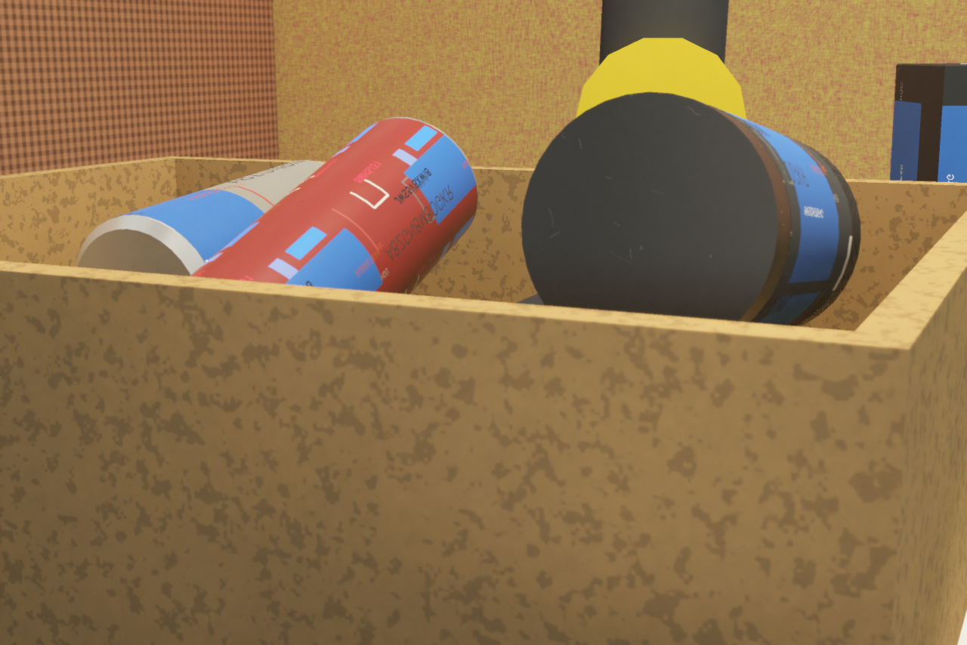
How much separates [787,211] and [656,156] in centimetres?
3.5

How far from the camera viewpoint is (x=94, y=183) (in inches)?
23.21

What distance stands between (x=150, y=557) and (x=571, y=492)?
0.364 ft

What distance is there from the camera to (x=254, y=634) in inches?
11.55

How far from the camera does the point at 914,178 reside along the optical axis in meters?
0.772

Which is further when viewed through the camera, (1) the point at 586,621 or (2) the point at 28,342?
(2) the point at 28,342

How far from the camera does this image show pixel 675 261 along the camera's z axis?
0.317m

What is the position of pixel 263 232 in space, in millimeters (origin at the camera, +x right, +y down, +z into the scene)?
(-67, -28, 395)

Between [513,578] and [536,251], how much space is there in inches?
3.98

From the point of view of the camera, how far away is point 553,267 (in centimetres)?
33.1

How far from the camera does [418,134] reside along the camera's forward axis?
45.6 centimetres

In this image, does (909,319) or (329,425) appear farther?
(329,425)

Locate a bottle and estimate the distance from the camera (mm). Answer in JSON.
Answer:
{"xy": [687, 216], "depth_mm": 316}

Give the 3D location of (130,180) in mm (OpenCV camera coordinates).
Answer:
(-168, -67, 611)

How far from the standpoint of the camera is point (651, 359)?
9.40 inches

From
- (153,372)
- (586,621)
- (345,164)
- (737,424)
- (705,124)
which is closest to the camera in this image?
(737,424)

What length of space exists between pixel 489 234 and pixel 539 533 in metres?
0.325

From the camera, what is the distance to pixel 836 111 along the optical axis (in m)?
3.534
